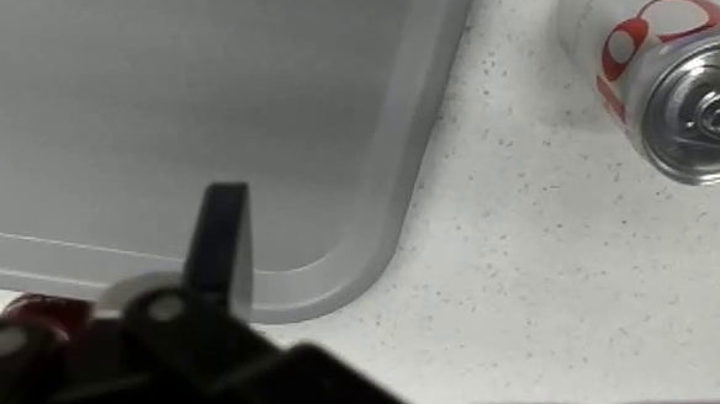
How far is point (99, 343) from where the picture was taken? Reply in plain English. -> The z-distance from the camera to point (99, 343) is 4.5 inches.
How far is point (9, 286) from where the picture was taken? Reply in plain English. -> The z-distance from the camera to point (9, 286) is 16.5 inches.
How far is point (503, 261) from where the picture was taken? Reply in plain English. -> The z-distance from the camera to point (503, 261) is 18.0 inches.
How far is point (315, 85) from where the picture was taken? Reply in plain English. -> The z-distance from the camera to point (315, 85) is 15.5 inches.
